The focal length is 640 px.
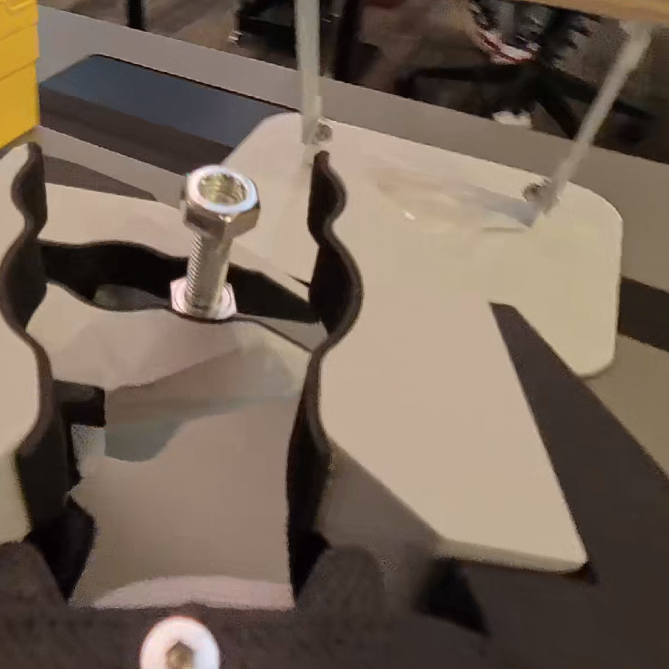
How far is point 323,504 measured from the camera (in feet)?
0.259

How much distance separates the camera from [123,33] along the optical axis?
0.528 m

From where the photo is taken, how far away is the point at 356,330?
0.299 feet

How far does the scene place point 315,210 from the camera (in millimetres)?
126

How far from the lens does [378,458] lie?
7.6 centimetres
